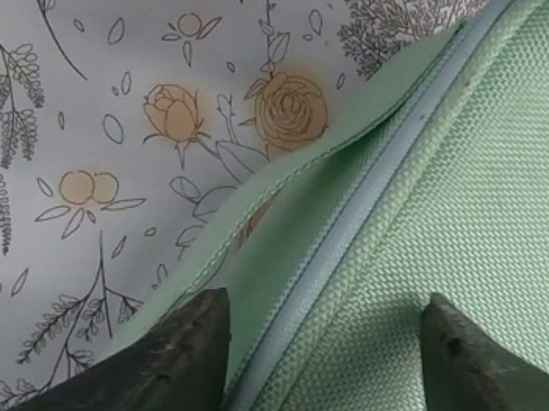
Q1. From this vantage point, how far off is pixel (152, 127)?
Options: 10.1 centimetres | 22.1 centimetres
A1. 22.1 centimetres

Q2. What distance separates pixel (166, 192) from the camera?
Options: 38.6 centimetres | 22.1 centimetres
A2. 22.1 centimetres

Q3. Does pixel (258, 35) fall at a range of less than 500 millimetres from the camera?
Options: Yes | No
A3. Yes

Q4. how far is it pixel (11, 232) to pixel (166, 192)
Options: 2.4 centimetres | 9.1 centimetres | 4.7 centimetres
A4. 4.7 centimetres

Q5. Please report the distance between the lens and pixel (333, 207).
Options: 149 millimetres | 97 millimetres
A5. 149 millimetres

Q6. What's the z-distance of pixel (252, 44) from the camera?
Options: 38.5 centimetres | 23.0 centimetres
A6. 23.0 centimetres

